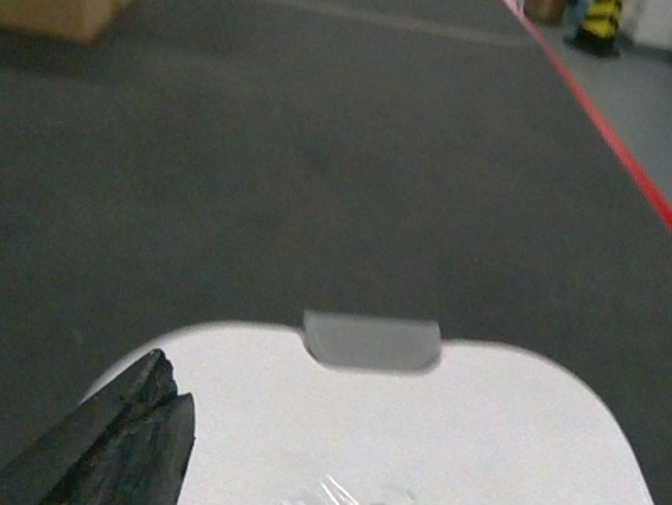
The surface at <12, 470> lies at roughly 0.080 m from the camera.
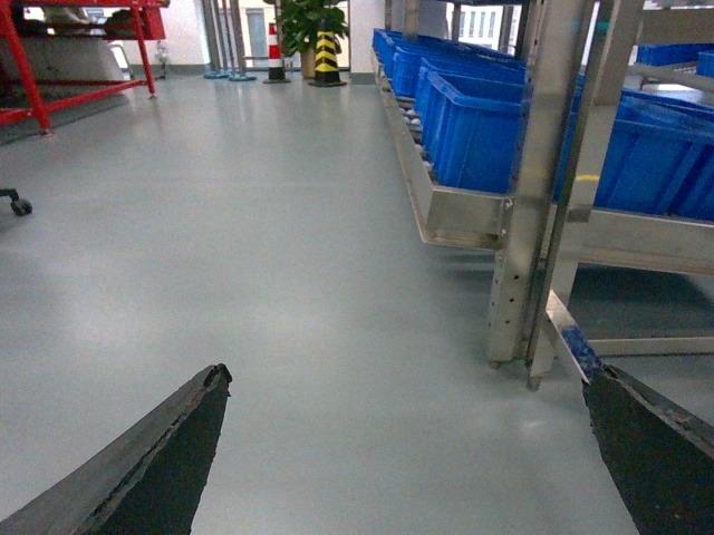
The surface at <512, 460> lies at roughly 0.743 m from the camera.
